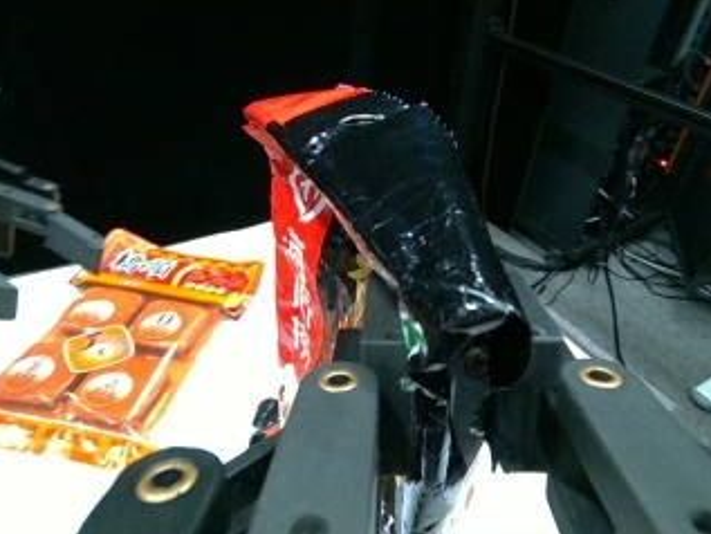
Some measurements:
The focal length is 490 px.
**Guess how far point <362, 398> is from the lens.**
~65 millimetres

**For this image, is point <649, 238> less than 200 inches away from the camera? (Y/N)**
Y

